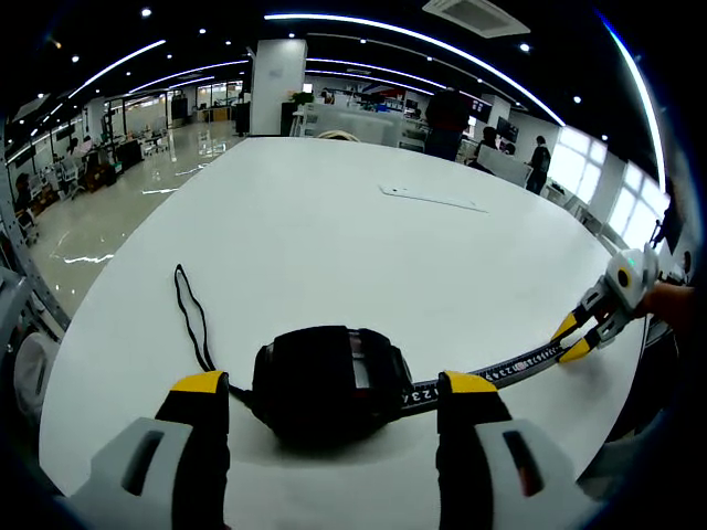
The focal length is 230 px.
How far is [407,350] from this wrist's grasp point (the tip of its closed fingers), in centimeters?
9.4

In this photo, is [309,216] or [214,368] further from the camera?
[309,216]

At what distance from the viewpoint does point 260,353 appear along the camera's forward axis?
0.368ft

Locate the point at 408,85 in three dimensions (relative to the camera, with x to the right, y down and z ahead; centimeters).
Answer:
(167.2, -483.1, 457.4)

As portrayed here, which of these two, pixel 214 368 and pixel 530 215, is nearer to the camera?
pixel 214 368

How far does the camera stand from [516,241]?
420 mm

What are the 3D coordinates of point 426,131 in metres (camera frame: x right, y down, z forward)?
(1.172, -1.959, 2.768)

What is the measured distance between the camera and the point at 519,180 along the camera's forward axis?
1.50 meters

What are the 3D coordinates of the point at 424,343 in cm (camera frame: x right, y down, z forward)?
(7.4, 6.8, 20.0)

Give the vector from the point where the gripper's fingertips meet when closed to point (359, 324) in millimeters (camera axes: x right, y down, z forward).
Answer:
(10, -9, 94)

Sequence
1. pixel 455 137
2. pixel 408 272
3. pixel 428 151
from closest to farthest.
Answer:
pixel 408 272, pixel 455 137, pixel 428 151

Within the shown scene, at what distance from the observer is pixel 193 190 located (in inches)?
15.24

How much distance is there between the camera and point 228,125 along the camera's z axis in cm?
450.7

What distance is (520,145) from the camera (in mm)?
4403

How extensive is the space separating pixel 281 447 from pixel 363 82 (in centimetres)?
671.6

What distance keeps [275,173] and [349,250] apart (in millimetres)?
313

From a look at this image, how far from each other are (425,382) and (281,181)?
43.7 cm

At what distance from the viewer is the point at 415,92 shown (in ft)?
15.32

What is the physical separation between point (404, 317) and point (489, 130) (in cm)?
370.4

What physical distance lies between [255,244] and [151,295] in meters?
0.14

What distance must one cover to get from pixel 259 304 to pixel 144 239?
236mm

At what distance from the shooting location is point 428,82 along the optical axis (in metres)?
4.42

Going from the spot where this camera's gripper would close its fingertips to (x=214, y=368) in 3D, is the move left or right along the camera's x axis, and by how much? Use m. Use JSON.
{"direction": "left", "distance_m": 0.102}

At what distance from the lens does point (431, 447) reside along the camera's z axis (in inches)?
4.98

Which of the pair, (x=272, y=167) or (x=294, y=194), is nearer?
(x=294, y=194)

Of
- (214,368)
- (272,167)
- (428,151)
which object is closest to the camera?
(214,368)

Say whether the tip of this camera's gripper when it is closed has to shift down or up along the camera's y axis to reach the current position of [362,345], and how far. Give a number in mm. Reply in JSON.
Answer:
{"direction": "up", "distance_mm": 24}
